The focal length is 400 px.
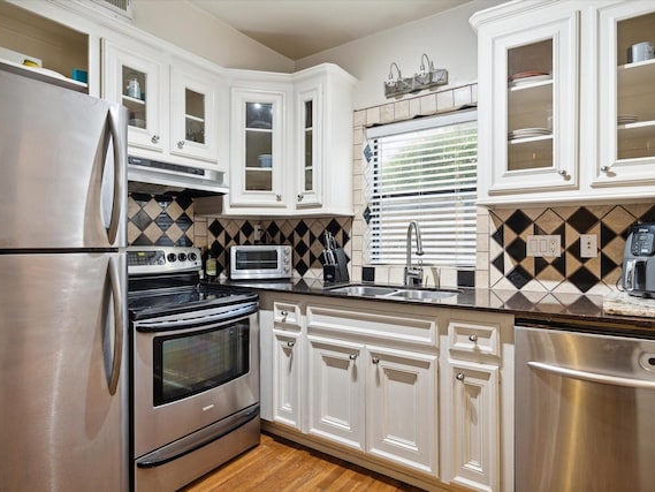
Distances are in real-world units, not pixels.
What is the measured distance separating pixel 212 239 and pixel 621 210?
2484 mm

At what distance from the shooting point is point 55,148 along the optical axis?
1.44 meters

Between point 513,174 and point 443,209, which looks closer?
point 513,174

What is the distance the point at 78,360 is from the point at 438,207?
2.03m

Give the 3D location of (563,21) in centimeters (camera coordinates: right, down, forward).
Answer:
(104, -99, 174)

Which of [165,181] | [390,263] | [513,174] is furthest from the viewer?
[390,263]

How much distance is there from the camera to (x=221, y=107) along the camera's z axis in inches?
103

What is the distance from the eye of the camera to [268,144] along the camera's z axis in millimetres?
2750

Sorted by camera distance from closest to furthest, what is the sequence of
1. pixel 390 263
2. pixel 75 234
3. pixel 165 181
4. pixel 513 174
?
pixel 75 234
pixel 513 174
pixel 165 181
pixel 390 263

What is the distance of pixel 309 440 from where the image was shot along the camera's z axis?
2.26 metres

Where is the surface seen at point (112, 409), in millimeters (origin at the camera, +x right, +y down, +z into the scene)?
(-848, 645, 1611)

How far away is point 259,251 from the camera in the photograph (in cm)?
281

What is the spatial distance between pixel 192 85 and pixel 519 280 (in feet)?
7.21

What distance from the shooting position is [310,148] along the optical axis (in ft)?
8.90

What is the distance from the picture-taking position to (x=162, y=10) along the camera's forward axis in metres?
2.45

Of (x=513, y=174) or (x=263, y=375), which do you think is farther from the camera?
(x=263, y=375)

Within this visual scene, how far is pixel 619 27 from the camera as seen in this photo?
1640mm

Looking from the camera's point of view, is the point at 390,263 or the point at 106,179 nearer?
the point at 106,179

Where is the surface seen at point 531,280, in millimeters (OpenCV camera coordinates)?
(1104, 187, 2139)

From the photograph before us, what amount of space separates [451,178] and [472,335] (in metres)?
1.16

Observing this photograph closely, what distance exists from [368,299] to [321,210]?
89 cm

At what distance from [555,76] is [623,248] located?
88 cm

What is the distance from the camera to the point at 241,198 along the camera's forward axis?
8.78ft
